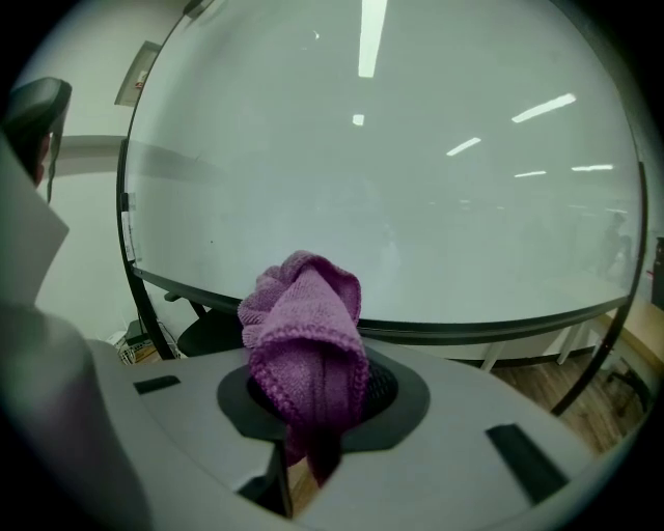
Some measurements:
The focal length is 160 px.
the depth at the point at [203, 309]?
68.1 centimetres.
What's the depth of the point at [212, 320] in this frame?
60.8 centimetres.
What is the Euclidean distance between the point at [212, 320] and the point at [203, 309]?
13.4 centimetres.
